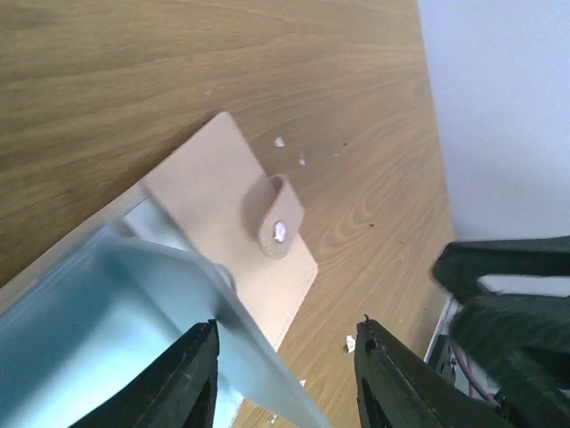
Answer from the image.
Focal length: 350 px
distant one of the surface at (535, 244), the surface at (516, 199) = The surface at (516, 199).
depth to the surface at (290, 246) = 0.177 m.
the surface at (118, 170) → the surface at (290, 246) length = 0.088 m.
